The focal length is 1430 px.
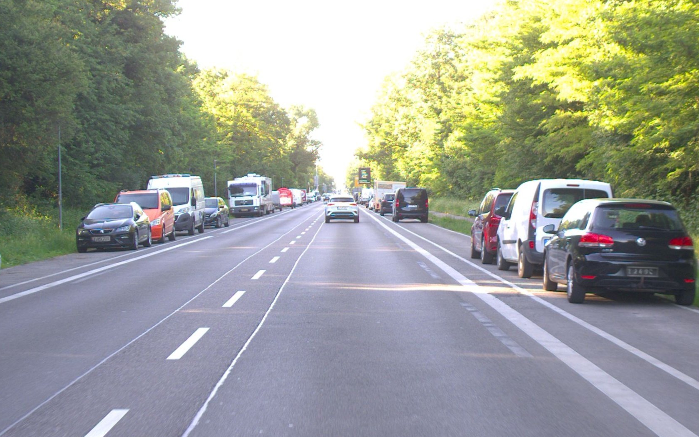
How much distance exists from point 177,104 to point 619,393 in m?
69.8

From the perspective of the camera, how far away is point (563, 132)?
61.7 m

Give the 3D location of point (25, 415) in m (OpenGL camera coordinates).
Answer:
(-2.21, -1.33, -9.77)

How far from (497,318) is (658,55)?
28105 mm

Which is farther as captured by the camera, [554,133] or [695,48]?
[554,133]

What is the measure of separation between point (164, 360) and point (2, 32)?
41013mm

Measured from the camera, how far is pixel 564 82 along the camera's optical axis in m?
61.8

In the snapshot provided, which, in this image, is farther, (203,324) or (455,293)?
(455,293)

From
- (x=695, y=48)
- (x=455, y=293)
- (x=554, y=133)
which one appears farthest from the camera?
(x=554, y=133)

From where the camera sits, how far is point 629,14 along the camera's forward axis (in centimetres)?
4440

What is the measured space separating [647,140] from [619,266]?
25.6 meters

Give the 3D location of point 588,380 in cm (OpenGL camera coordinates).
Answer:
(192, -130, -1151)

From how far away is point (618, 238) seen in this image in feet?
63.6

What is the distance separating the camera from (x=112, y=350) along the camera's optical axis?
44.9 feet

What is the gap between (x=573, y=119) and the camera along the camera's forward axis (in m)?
60.0

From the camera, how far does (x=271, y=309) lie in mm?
18064

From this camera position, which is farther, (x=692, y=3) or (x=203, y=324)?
(x=692, y=3)

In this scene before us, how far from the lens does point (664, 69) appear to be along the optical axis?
40223 millimetres

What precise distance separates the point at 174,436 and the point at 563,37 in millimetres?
54494

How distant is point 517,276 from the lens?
25.4 meters

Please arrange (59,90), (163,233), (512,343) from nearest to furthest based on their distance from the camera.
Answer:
(512,343)
(163,233)
(59,90)

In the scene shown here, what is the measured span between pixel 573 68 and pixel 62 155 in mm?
22498

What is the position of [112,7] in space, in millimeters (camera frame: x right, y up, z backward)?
(-13161, 11684, -79611)
